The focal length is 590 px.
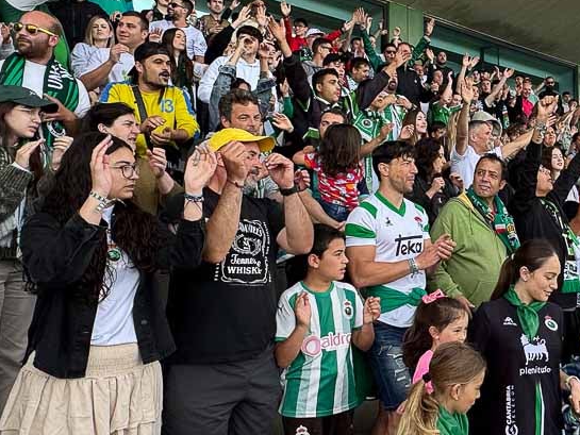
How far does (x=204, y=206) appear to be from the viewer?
3068 millimetres

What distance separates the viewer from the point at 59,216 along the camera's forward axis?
2.59m

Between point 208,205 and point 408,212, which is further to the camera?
point 408,212

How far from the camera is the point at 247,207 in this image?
3151mm

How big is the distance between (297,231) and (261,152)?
0.65m

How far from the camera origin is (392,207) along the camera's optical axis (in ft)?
12.5

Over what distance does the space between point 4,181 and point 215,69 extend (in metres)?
3.51

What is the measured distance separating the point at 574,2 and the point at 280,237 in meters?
13.3

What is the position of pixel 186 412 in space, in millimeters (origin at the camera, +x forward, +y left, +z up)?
(2867, 414, -887)

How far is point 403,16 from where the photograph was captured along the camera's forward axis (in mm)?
14099

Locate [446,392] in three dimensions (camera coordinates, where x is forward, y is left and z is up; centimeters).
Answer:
(235, -66, -74)

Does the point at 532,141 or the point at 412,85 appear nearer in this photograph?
the point at 532,141

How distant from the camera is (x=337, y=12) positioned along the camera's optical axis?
45.4 feet

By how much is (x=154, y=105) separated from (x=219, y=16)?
446cm

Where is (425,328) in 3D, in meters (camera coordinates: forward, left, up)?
(2.94, -0.71, -0.57)

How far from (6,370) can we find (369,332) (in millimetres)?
1864

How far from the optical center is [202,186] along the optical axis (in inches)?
107

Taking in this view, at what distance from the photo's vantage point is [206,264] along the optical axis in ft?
9.79

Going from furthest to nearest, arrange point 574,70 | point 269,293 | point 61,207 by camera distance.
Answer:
point 574,70 → point 269,293 → point 61,207

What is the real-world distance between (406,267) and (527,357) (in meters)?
0.98

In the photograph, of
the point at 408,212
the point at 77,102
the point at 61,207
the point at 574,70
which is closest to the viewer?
the point at 61,207

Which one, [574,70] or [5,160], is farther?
[574,70]

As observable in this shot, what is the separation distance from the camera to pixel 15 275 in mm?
3563
